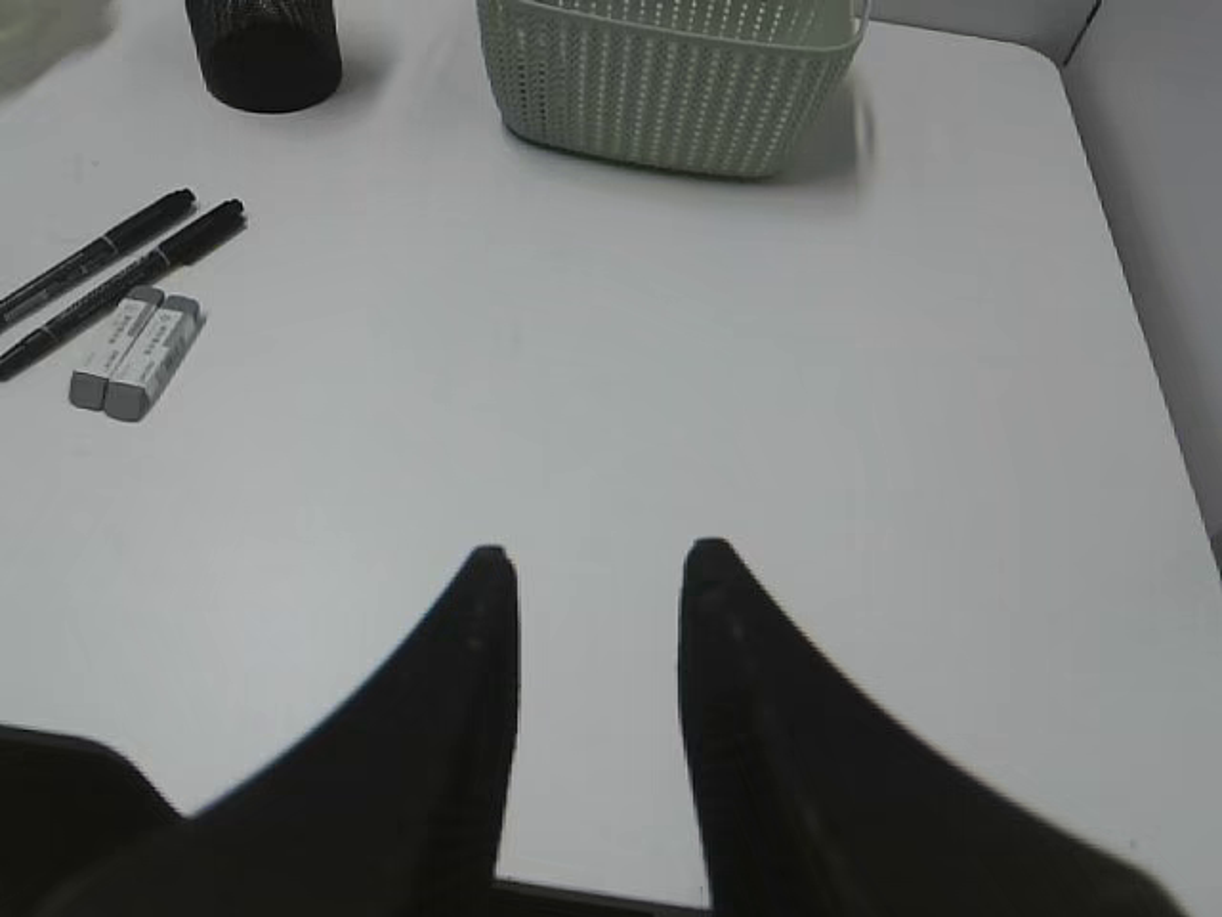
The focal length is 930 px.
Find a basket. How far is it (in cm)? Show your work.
Location: (707, 86)
Endpoints: (493, 88), (833, 88)
Span in pixels = 833 - 493 = 340 px
Physical span: about 17.1 cm
Depth = focal length * physical span / span in pixels = 930 * 17.1 / 340 = 46.8 cm
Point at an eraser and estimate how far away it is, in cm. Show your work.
Location: (121, 329)
Endpoints: (79, 405), (145, 287)
Span in pixels = sqrt((145 - 79)^2 + (405 - 287)^2) = 135 px
Physical span: about 5.9 cm
Depth = focal length * physical span / span in pixels = 930 * 5.9 / 135 = 40.6 cm
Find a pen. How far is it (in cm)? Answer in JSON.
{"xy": [222, 220], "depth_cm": 43.9}
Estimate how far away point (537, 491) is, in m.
0.38
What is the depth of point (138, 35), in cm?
52.7
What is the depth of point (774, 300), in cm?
45.4
